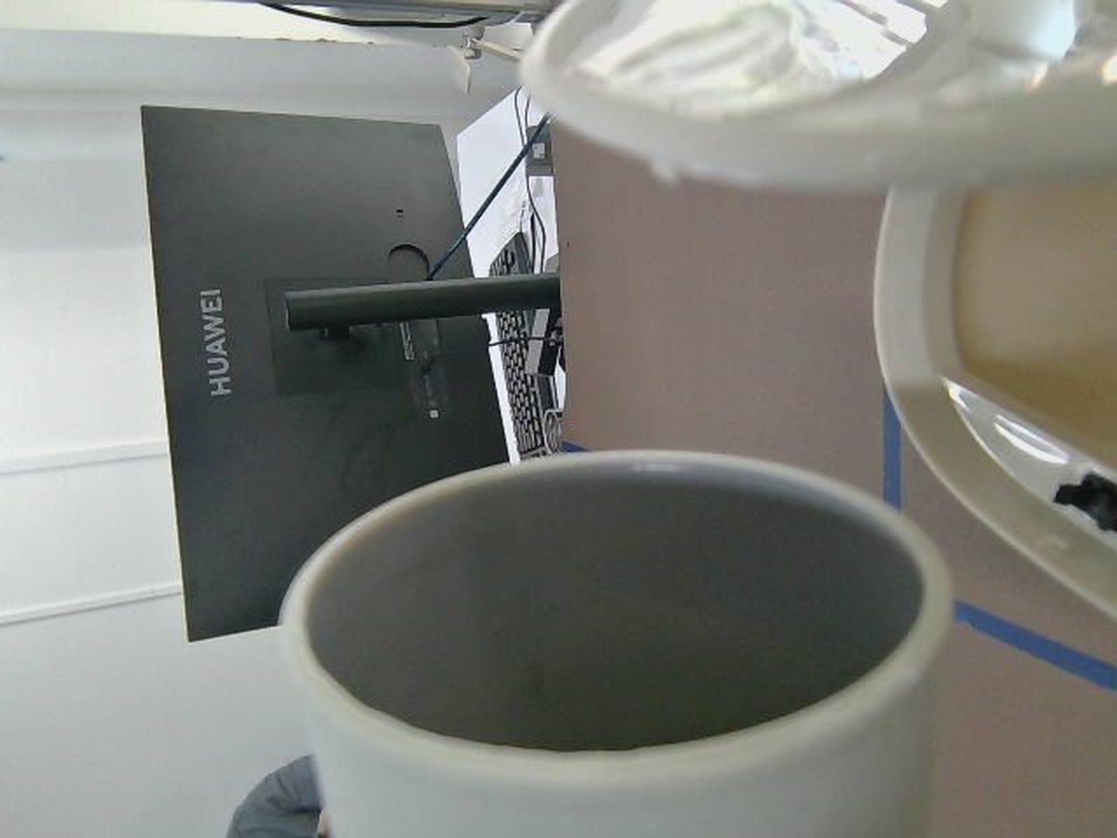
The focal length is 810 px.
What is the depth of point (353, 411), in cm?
79.0
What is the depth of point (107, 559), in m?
2.321
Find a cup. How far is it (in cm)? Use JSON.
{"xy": [634, 645], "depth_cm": 14.1}
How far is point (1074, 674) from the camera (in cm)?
30.3
